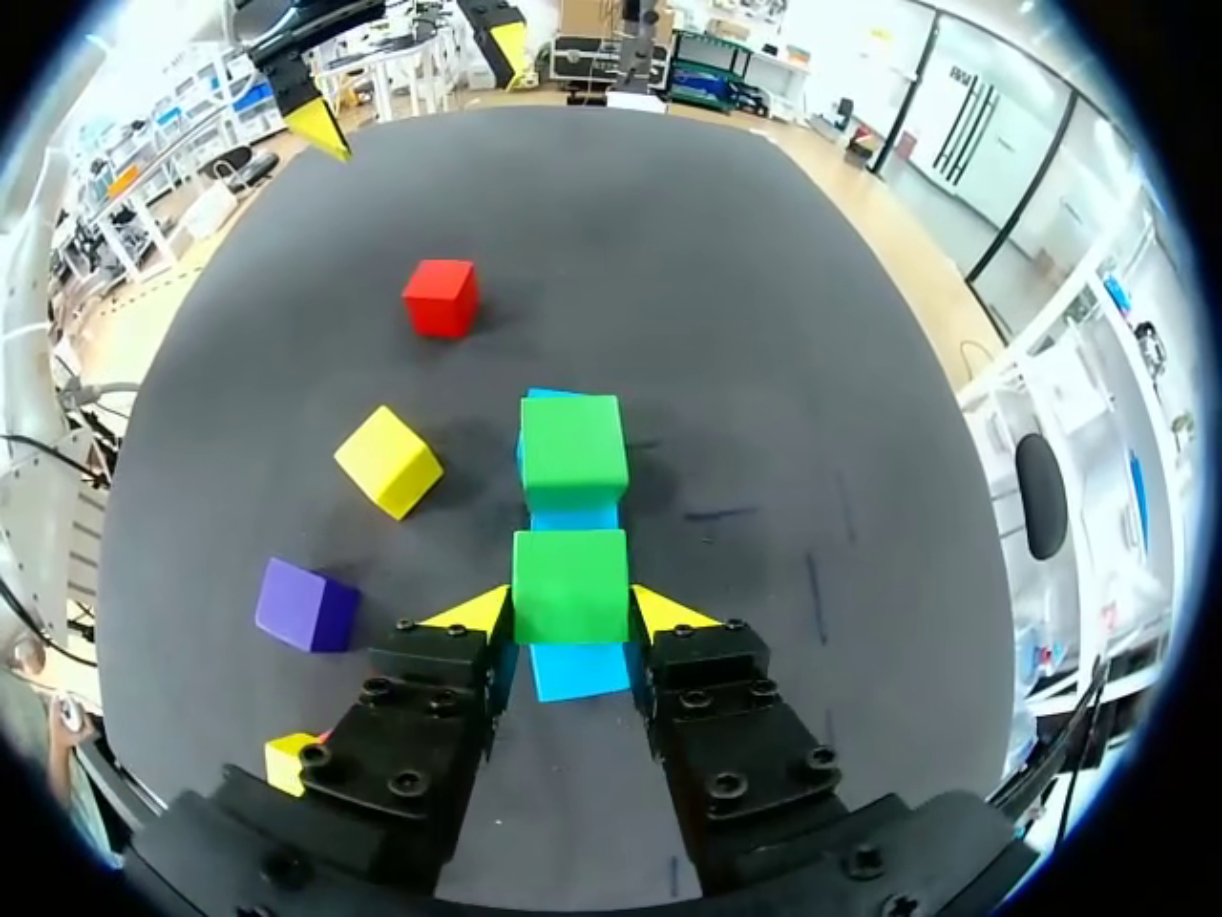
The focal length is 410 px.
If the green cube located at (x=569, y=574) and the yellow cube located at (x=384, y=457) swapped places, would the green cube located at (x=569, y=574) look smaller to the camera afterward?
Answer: yes
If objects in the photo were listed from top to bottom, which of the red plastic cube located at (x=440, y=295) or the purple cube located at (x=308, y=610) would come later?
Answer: the purple cube
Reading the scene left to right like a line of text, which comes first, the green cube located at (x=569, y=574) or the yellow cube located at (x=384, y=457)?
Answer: the yellow cube
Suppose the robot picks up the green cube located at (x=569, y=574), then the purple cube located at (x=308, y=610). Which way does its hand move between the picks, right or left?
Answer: left
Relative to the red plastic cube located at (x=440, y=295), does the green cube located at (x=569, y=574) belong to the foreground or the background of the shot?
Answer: the foreground
